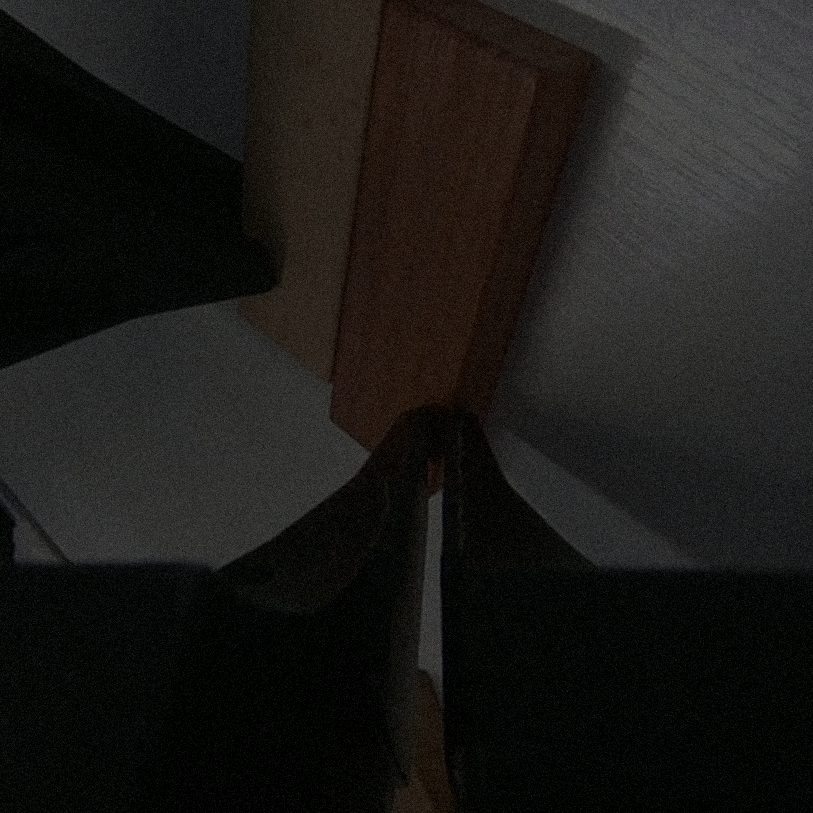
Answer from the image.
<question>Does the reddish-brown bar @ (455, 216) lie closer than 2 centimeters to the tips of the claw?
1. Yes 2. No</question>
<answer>2</answer>
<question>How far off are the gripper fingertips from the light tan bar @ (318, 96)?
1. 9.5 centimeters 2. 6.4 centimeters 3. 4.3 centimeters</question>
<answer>2</answer>
